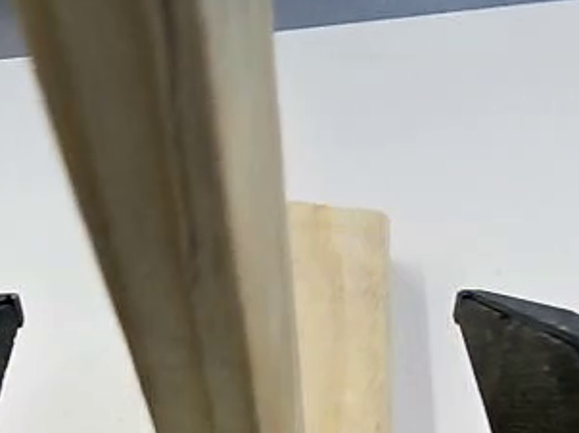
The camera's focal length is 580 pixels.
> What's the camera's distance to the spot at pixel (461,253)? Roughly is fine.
~199 millimeters.
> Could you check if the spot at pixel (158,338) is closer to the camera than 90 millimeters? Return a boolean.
True
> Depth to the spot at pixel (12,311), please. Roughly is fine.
~103 millimeters.
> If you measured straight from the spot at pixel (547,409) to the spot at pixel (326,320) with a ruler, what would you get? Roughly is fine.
~55 millimeters.
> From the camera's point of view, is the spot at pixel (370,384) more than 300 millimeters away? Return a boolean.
False
